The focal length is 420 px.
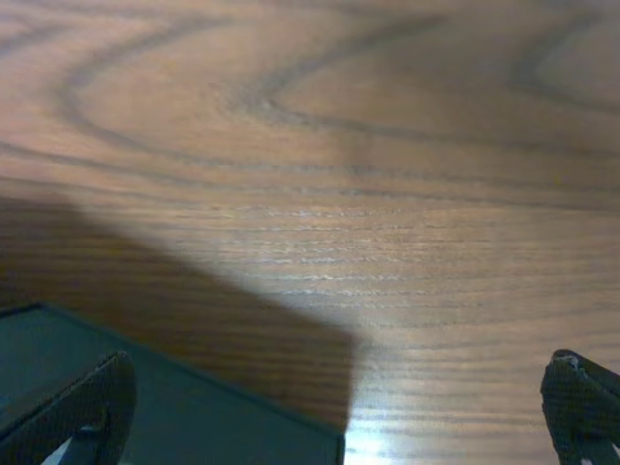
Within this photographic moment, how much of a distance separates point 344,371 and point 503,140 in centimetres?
14.3

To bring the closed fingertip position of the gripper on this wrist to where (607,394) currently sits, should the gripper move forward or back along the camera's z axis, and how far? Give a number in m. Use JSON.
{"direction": "back", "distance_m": 0.022}

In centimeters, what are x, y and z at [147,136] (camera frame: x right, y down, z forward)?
(-8.7, -5.2, 23.0)

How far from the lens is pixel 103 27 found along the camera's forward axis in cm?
23.2

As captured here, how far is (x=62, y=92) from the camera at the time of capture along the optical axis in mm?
236

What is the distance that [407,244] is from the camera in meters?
0.211

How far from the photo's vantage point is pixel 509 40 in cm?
20.2

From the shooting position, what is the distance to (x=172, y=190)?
229 mm

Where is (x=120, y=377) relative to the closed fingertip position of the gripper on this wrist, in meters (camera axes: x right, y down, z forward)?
(-0.046, -0.004, -0.004)

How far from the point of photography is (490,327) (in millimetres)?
206

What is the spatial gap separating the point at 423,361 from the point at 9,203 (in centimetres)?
24.2

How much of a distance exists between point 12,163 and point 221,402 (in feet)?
0.574

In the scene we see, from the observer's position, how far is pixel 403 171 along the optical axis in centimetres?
21.1

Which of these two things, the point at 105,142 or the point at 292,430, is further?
the point at 105,142

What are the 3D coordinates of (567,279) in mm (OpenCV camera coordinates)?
(128, 24, 200)

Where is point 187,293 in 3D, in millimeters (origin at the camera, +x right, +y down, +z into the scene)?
(-65, 33, 229)

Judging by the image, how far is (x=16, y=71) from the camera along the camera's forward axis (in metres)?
0.240

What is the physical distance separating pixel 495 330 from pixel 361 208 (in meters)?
0.091

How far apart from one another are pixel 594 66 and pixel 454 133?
0.076 metres

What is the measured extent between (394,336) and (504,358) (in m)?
0.056

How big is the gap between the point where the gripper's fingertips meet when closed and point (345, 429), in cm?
14.2

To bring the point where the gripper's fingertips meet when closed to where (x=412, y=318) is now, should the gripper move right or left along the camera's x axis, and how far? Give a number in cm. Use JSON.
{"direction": "right", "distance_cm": 4.7}

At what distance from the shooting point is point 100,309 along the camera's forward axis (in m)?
0.237

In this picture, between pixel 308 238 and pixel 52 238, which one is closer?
pixel 308 238
